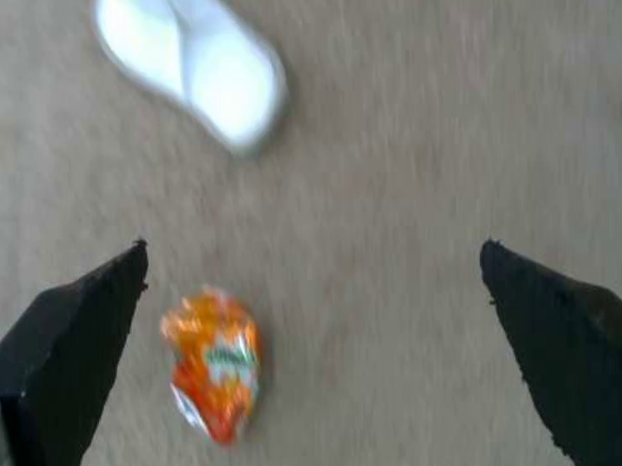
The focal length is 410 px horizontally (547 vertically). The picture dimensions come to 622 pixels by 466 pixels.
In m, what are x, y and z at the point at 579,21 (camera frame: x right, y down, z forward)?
(0.217, -0.128, 0.354)

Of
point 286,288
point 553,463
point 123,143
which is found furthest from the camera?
point 123,143

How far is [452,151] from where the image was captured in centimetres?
36.5

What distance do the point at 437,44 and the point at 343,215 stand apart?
14.3 centimetres

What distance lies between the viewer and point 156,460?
1.291 feet

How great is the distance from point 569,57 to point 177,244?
37.5 cm

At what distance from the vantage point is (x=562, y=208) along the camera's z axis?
0.335 m

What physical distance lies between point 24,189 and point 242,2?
331 mm

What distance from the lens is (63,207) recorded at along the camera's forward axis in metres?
0.477

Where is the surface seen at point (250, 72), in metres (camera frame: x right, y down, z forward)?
(-0.060, -0.117, 0.403)

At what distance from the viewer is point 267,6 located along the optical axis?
438mm

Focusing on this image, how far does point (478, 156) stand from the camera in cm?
35.8

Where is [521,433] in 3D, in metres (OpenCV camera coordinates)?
(0.160, 0.115, 0.318)

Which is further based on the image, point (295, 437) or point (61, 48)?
point (61, 48)

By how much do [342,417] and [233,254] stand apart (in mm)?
154

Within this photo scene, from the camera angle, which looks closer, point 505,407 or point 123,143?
point 505,407

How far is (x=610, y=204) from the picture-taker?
0.327 metres

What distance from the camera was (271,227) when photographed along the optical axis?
0.398 meters

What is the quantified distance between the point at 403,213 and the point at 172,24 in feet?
0.937

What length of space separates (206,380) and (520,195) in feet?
0.928

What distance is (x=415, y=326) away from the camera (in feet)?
1.148

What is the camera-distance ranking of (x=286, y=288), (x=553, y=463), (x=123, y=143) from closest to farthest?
(x=553, y=463) → (x=286, y=288) → (x=123, y=143)
